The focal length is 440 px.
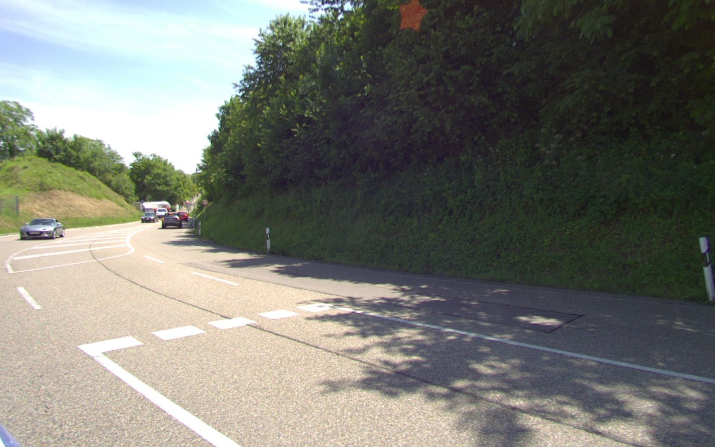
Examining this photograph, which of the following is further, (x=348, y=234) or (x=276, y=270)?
(x=348, y=234)

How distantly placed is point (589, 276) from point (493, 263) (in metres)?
2.05

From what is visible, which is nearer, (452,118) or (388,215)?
(452,118)

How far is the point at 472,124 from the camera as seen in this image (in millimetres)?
14446

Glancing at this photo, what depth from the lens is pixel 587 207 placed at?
10134mm

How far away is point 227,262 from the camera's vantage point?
12582mm

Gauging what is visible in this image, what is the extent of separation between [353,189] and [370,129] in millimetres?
2414

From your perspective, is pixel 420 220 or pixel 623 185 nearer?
pixel 623 185

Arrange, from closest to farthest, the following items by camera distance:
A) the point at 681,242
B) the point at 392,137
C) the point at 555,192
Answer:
the point at 681,242
the point at 555,192
the point at 392,137

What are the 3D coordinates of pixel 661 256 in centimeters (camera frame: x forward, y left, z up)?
(903, -606, -63)

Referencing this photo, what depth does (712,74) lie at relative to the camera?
1050 centimetres

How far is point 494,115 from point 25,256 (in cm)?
1589

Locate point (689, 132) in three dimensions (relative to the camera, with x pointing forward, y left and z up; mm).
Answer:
(11335, -8351, 2234)

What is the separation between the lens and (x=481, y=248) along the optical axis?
38.2 ft

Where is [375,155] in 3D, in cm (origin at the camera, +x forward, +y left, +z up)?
(1797, -72, 273)

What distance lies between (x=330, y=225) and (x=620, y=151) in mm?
9851

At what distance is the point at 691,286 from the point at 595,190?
340 centimetres

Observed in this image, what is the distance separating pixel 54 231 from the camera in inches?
1035

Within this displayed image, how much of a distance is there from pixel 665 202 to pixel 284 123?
56.3 feet

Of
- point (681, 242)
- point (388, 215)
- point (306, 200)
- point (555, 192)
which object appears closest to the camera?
point (681, 242)

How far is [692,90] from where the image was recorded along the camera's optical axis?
1063cm

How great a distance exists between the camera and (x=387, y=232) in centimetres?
1434

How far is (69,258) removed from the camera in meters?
13.2
